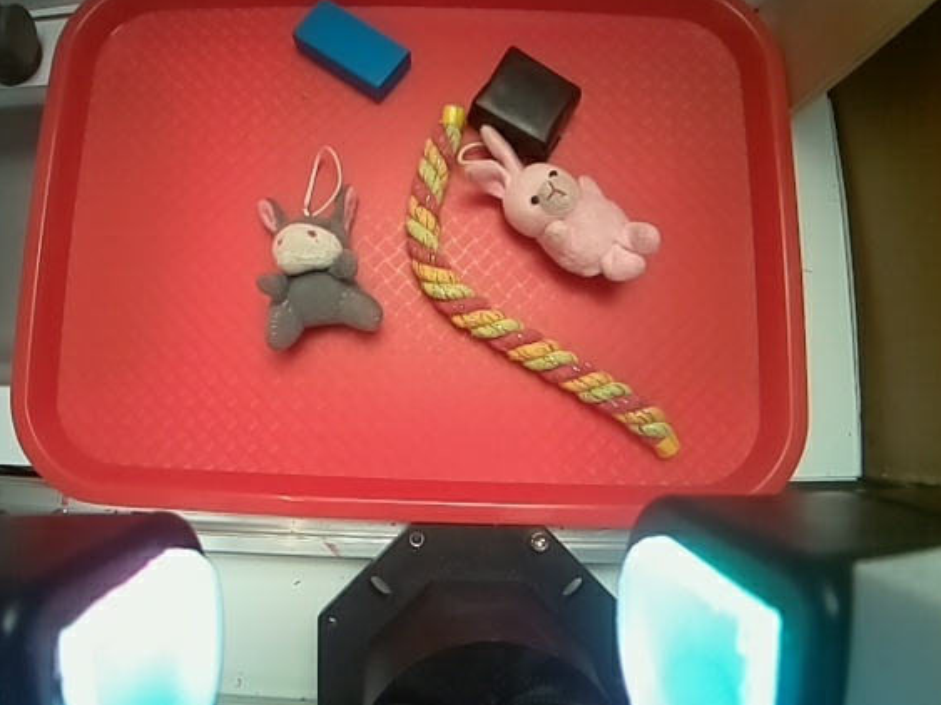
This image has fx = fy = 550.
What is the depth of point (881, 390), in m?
0.270
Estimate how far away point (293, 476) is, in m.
0.281
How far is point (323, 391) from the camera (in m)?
0.287
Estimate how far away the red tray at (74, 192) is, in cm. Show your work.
Real size ≈ 40.6 cm
Edges: (28, 231), (796, 253)
Apparent size = √((796 - 28)² + (253 - 231)²) = 768 px
Depth = focal length · real size / apparent size = 550 · 40.6 / 768 = 29.1 cm
